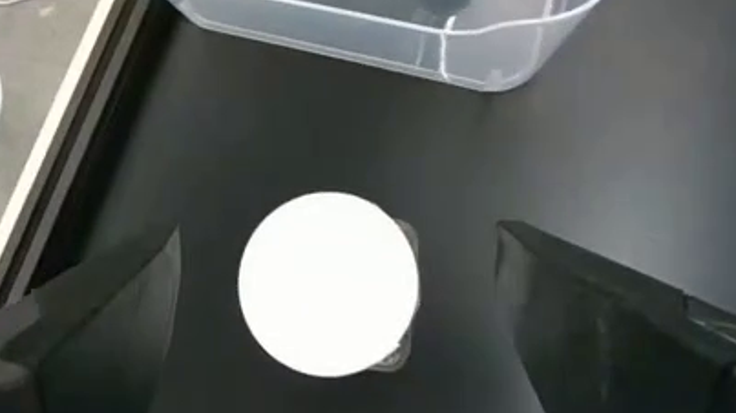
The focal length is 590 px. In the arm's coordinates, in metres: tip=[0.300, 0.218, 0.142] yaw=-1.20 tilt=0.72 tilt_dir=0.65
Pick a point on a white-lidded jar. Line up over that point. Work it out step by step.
White-lidded jar: at (331, 285)
Where the gripper would land: (364, 269)
Offset right in the picture ≈ -0.008 m
Offset up in the picture ≈ -0.004 m
Picture right, in the arm's axes = (cos(yaw), sin(yaw)) = (cos(-1.20), sin(-1.20)) = (0.362, -0.932)
Picture up, in the arm's axes = (-sin(yaw), cos(yaw)) = (0.932, 0.362)
Move = offset right × picture right + offset up × picture up = -0.008 × (0.362, -0.932) + (-0.004) × (0.932, 0.362) = (-0.007, 0.006) m
Goal = tip + move = (0.300, 0.218) + (-0.007, 0.006) = (0.293, 0.224) m
Length of the move = √((-0.007)² + 0.006²) = 0.009 m
Lined up before moving (within 0.02 m)? 0.009 < 0.02, so yes
